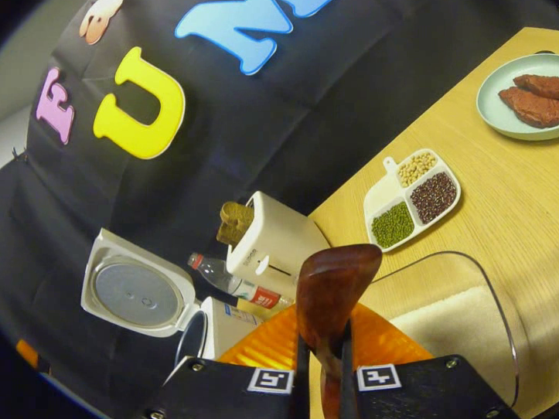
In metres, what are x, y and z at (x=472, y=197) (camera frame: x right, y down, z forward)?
(0.228, -0.014, 0.231)

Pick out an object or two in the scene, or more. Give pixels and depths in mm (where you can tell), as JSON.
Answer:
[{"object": "wooden spoon", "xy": [331, 292], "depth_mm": 83}, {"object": "plate", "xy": [497, 117], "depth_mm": 222}, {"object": "divided dish", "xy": [414, 198], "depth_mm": 312}, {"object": "clear tray", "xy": [483, 332]}]

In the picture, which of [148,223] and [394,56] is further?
[148,223]

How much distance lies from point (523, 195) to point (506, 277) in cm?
10.3

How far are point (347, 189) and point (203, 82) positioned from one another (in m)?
0.443

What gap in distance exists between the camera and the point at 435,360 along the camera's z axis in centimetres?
6.0

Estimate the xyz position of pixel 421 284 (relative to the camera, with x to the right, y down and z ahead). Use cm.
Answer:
(15.5, 9.9, 23.3)

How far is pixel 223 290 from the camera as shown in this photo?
0.429 metres

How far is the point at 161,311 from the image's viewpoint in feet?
1.450

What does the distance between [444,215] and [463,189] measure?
5.3 centimetres

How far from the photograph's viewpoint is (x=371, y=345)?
8.7 centimetres

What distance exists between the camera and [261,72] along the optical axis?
0.467 m

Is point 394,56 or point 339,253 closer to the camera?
point 339,253

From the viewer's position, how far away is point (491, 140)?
0.234m

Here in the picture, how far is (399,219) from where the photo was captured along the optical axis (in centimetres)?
31.7

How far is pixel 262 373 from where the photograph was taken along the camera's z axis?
69 millimetres

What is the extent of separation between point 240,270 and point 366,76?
0.492 metres

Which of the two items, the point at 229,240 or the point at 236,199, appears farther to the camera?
the point at 236,199
